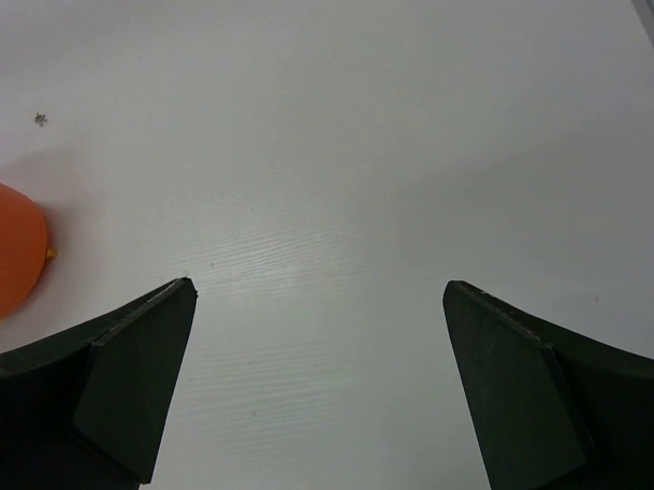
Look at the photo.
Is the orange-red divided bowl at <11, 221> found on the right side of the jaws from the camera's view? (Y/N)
N
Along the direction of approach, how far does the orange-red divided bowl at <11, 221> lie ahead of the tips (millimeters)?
165
